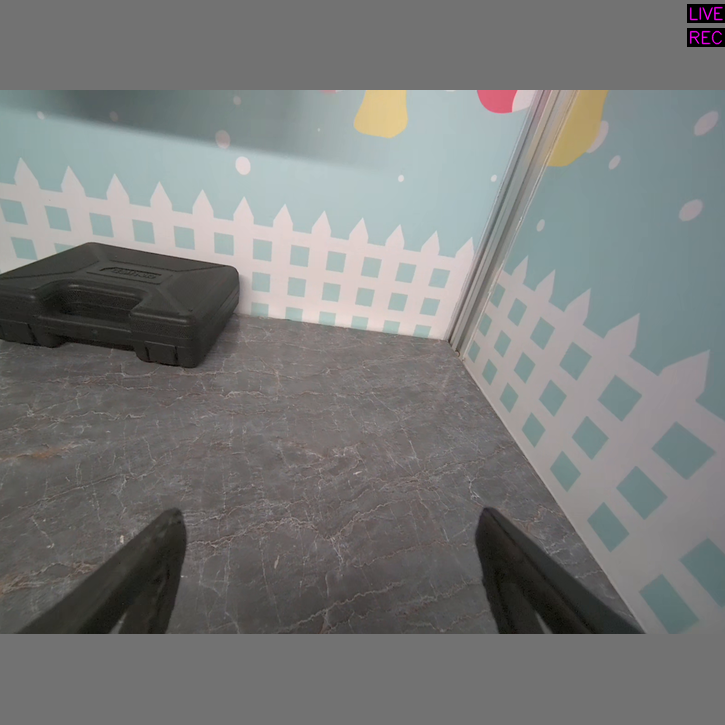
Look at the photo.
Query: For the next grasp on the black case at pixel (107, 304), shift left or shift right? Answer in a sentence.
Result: From the hand's current position, the black case at pixel (107, 304) is to the left.
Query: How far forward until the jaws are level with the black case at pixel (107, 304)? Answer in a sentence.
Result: Along where the gripper points, the separation between its tips and the black case at pixel (107, 304) is 11.3 inches.
